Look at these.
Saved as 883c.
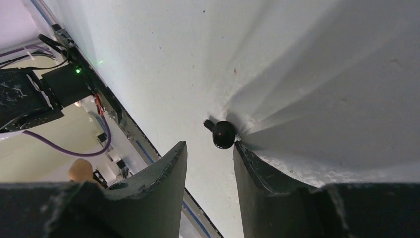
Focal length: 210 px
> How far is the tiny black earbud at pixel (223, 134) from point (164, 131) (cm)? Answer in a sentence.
Measured in 3D, the distance from the tiny black earbud at pixel (223, 134) to point (164, 131) is 13.5 centimeters.
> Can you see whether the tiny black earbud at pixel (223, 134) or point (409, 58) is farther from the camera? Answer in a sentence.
Of the tiny black earbud at pixel (223, 134) and point (409, 58), the one sitting further away is the tiny black earbud at pixel (223, 134).
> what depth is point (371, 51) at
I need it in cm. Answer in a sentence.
Point (371, 51) lies at roughly 6.4 centimeters from the camera.
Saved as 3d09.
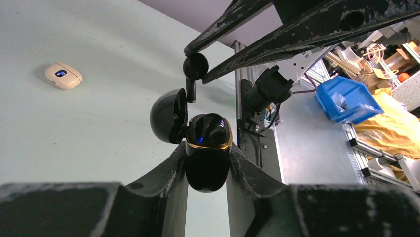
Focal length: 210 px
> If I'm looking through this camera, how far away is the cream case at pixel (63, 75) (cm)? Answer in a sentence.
The camera's distance to the cream case at pixel (63, 75) comes out to 37.6 centimeters.
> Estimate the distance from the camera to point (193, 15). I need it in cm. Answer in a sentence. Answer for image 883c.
Point (193, 15) appears at a camera distance of 11.2 centimeters.
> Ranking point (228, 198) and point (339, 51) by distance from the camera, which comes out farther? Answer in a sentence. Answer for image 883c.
Comparing point (228, 198) with point (339, 51), the object at greater depth is point (228, 198).
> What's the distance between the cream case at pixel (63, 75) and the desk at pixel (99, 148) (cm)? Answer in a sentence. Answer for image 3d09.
Taking depth into account, the cream case at pixel (63, 75) and the desk at pixel (99, 148) are 14.8 centimeters apart.
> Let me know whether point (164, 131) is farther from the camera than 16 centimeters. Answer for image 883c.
yep
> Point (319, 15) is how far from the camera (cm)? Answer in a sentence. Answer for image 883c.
Looking through the camera, point (319, 15) is about 6.9 centimeters away.
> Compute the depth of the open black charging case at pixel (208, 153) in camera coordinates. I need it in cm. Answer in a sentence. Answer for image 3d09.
The distance between the lens and the open black charging case at pixel (208, 153) is 9.7 centimeters.
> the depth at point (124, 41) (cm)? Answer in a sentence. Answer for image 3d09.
Point (124, 41) sits 52.9 centimeters from the camera.
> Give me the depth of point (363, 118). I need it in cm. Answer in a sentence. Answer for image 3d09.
The range from the camera to point (363, 118) is 86.6 centimeters.
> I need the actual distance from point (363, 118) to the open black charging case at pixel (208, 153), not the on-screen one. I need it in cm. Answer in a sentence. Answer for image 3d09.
The straight-line distance between point (363, 118) and the open black charging case at pixel (208, 153) is 99.0 centimeters.
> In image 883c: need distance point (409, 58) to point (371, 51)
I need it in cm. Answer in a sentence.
The segment joining point (409, 58) and point (371, 51) has a length of 0.9 centimeters.
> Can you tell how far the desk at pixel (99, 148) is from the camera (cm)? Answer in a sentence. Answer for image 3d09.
From the lens, the desk at pixel (99, 148) is about 36.0 centimeters away.
